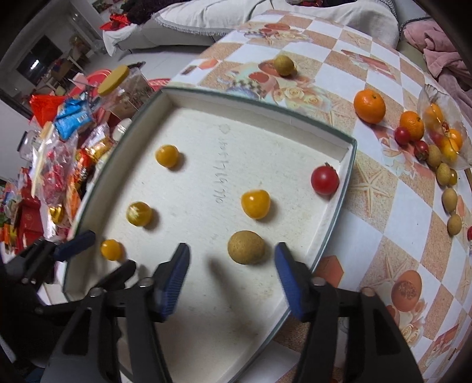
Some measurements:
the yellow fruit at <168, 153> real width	22 mm
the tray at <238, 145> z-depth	163 mm
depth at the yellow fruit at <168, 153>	155 mm
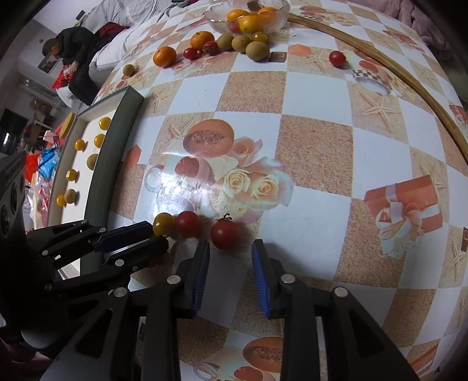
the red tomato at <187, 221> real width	19 mm
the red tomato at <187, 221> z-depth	136 mm
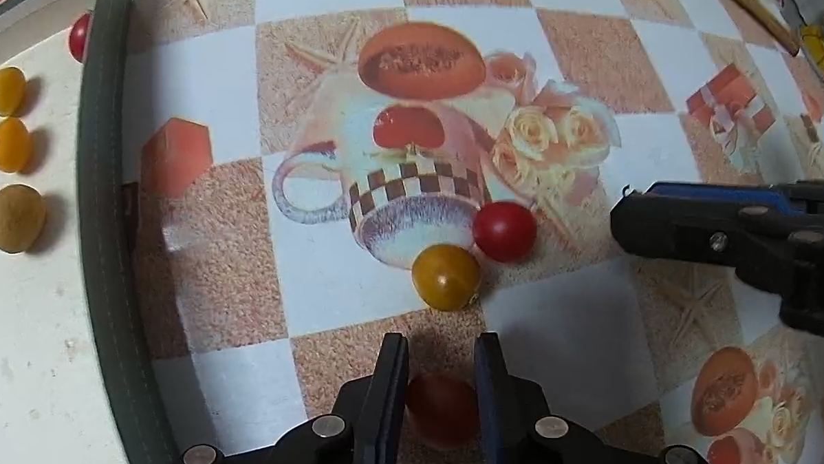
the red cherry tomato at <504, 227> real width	22 mm
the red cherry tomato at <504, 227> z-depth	138 mm
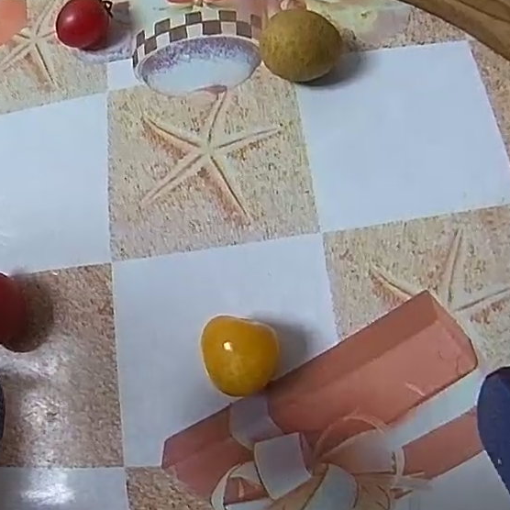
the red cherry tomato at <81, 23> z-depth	194 mm
